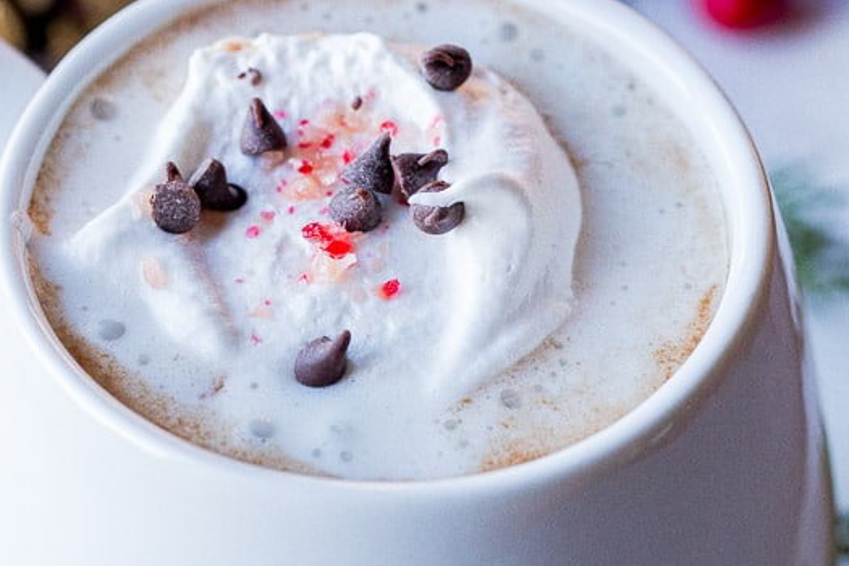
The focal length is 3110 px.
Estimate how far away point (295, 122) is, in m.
0.34
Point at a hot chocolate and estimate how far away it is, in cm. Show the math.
Pixel: (377, 233)
Edge pixels: (33, 219), (722, 248)
Apparent size = √((722 − 33)² + (248 − 219)²) = 690 px
Real size ≈ 7.2 cm
Depth = focal length × real size ÷ apparent size = 3110 × 7.2 ÷ 690 = 32.5 cm
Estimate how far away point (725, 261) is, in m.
0.33
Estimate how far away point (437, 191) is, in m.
0.32
